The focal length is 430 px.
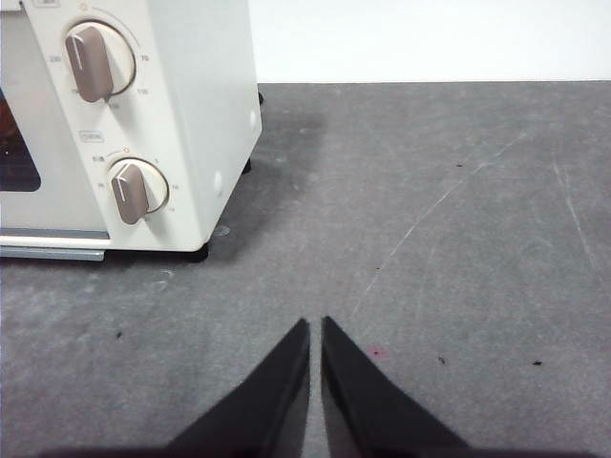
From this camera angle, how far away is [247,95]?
390 millimetres

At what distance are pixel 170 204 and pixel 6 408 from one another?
140 mm

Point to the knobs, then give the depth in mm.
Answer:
(135, 189), 250 mm

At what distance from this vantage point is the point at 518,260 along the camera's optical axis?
12.49 inches

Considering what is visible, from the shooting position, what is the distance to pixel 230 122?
338 millimetres

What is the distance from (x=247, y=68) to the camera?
38.5cm

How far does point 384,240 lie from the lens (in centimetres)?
34.2

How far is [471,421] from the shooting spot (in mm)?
216

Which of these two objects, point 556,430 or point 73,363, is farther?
point 73,363

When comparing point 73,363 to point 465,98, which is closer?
point 73,363

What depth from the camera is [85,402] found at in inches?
9.11

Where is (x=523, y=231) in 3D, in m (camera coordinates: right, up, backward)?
(0.168, -0.003, -0.345)

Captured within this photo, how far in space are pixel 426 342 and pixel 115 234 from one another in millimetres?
212

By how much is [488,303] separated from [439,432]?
0.767 ft

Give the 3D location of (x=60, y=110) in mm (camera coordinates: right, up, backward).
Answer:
(-142, 66, -243)

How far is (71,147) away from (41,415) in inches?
5.89

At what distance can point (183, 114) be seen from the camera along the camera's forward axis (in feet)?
0.812

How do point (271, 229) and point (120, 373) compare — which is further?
point (271, 229)
